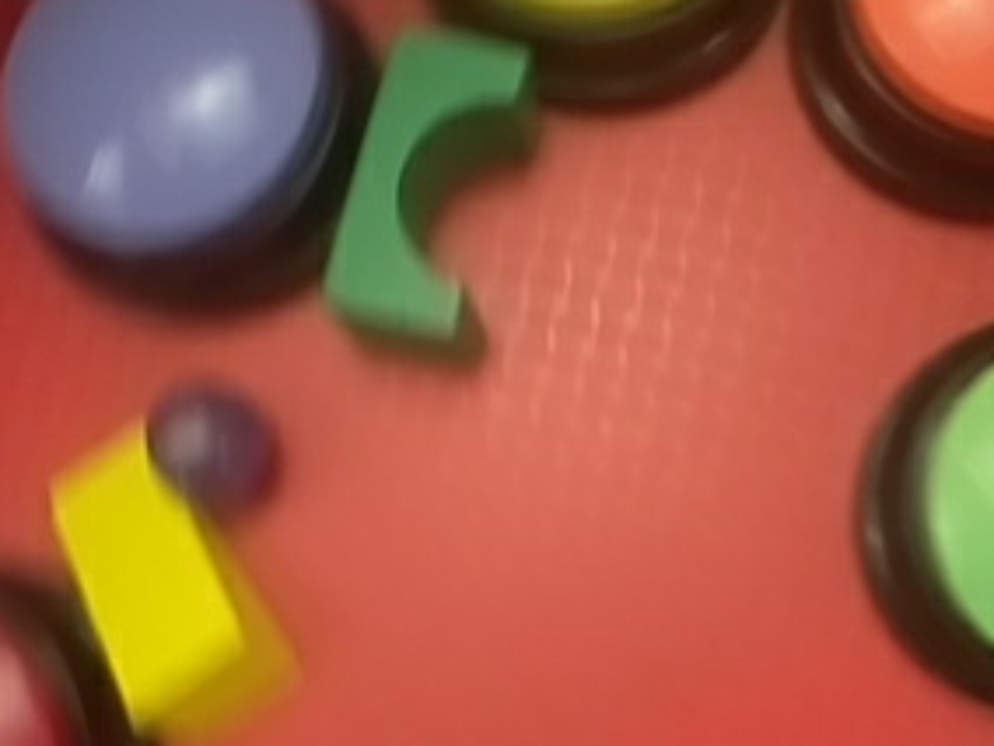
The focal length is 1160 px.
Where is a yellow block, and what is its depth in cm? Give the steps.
Position in the image: (197, 649)
Opposite edges: (74, 468), (235, 723)
Apparent size = sqrt((235 - 74)^2 + (723 - 468)^2) = 302 px
True size ≈ 6.6 cm
Depth = focal length * true size / apparent size = 1160 * 6.6 / 302 = 25.4 cm
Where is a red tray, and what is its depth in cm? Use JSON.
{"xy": [561, 572], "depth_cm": 25.7}
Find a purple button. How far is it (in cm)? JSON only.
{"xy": [173, 64], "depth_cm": 23.3}
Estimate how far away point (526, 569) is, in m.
0.257
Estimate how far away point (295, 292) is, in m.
0.262
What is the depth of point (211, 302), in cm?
26.2
